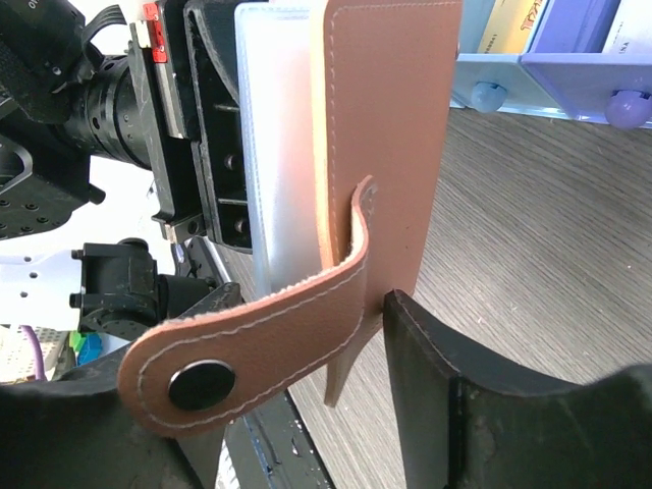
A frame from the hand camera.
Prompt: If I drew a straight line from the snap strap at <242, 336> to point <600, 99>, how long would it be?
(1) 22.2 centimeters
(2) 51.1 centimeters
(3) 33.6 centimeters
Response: (1)

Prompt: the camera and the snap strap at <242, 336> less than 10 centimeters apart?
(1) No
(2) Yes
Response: (2)

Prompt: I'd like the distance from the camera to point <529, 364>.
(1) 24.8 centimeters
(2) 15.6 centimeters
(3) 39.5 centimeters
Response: (1)

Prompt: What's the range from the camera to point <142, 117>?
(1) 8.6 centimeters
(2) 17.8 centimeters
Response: (2)

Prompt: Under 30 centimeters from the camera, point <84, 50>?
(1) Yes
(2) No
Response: (1)

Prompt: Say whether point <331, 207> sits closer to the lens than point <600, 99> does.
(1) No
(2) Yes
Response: (2)

